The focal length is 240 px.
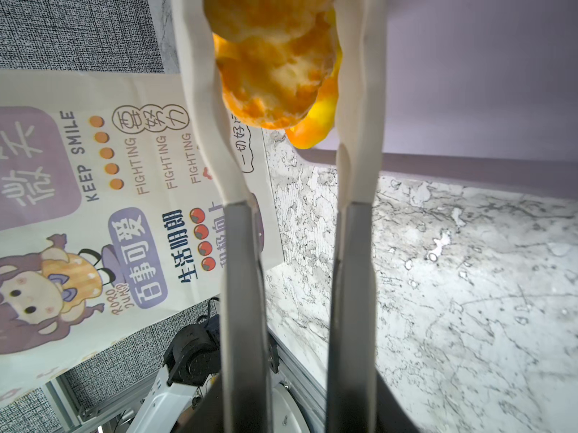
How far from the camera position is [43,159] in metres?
0.17

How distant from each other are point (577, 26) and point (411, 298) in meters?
0.15

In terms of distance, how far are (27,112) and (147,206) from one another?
0.299 ft

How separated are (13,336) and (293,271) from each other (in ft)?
0.77

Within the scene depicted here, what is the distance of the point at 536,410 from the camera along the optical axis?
0.13 metres

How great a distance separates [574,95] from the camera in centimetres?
8.3

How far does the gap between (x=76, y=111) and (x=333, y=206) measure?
0.21 meters

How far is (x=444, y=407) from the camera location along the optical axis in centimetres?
17.5

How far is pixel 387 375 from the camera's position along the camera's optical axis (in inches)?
8.54

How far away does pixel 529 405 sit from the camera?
0.422 feet

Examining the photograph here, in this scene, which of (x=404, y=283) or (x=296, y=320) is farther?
(x=296, y=320)

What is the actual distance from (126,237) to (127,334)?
0.299ft

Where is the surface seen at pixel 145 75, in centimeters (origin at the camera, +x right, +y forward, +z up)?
(-12.2, 20.8, 11.2)

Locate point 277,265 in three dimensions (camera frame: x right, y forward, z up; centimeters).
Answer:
(-1.5, 33.9, -6.3)

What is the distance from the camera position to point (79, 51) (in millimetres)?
528

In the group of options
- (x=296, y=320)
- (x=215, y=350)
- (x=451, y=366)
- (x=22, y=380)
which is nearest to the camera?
(x=451, y=366)

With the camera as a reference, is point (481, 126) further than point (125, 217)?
No

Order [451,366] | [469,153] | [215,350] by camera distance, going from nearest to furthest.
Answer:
[469,153]
[451,366]
[215,350]

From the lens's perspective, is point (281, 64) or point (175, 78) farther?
point (175, 78)

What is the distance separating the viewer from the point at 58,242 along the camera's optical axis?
0.18 m

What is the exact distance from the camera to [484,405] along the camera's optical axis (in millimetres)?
150

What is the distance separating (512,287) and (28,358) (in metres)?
0.32

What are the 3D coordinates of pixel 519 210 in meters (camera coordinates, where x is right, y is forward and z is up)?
(0.109, 0.109, 0.003)
